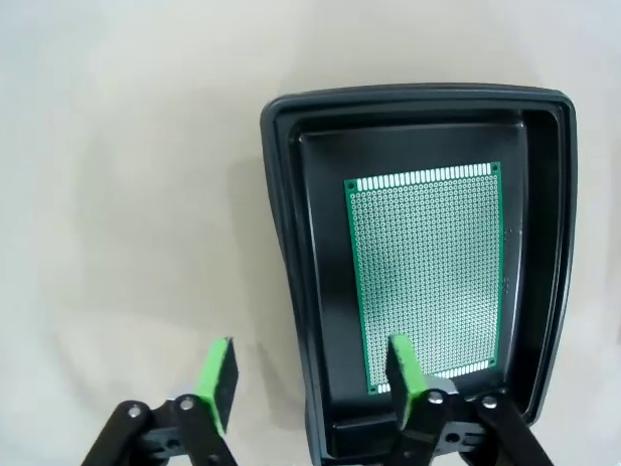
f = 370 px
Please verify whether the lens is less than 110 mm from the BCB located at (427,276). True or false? false
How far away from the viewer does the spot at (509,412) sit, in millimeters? 86 mm
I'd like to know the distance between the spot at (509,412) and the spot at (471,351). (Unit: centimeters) 11.3 cm
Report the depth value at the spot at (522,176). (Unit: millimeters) 165 mm
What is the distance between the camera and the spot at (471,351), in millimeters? 191 mm
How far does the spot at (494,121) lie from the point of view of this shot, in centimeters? 15.8 cm
